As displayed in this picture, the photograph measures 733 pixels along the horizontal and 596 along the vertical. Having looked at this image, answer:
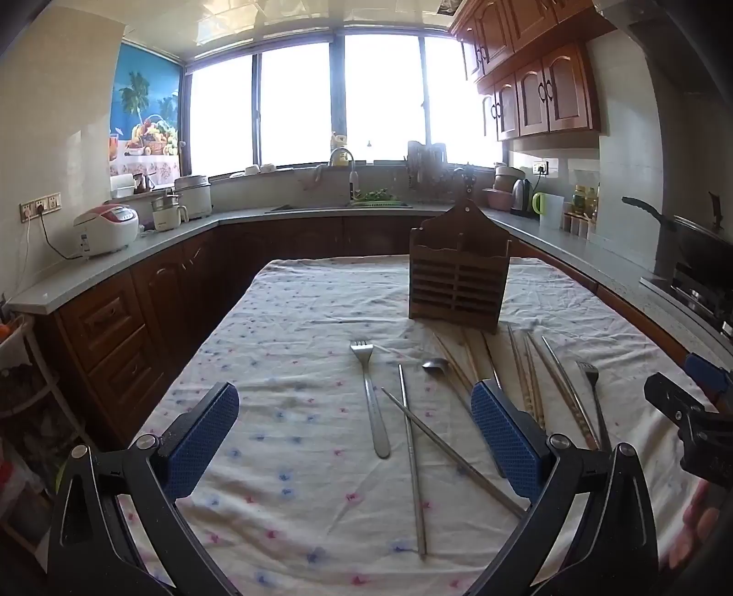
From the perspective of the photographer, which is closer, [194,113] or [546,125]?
[546,125]

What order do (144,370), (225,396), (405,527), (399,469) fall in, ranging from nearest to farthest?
(225,396), (405,527), (399,469), (144,370)

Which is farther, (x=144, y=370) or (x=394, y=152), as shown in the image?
(x=394, y=152)

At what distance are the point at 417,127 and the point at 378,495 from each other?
223.2cm

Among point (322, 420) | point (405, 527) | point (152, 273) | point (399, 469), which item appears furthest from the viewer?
point (152, 273)

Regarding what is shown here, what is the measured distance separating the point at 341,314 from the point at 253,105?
2.19m

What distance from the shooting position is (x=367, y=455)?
21.5 cm

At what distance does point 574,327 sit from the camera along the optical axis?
1.235 ft

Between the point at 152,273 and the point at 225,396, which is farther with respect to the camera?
the point at 152,273

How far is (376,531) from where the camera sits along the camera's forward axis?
0.487ft

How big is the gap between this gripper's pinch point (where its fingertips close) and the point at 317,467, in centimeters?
12.9

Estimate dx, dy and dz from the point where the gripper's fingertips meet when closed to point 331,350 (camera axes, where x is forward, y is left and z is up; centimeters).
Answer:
(23.2, 2.7, -2.9)

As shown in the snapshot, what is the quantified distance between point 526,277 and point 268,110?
2.18 m

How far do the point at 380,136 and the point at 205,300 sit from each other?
163.9cm

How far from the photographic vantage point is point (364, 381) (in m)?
0.30

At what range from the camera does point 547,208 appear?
1.02 m

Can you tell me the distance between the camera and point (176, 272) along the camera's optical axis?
1.09 metres

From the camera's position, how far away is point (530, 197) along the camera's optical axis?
130.8cm

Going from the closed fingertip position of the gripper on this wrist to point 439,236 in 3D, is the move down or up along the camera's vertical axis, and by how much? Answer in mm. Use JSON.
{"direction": "up", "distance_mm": 137}

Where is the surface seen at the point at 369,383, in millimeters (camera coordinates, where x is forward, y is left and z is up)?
(302, -19, -91)

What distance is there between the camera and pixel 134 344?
2.652ft

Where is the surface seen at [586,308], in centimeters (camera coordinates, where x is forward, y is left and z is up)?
(43.2, -47.7, -1.6)

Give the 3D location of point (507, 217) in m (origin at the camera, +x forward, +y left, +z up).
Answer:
(1.273, -0.807, 0.437)

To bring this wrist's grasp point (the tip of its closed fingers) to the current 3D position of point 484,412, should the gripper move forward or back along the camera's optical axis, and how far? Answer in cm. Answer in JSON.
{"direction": "back", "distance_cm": 3.6}

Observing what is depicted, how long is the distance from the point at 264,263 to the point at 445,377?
138.3cm

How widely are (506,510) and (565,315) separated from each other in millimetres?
409

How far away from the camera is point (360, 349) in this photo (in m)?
0.34
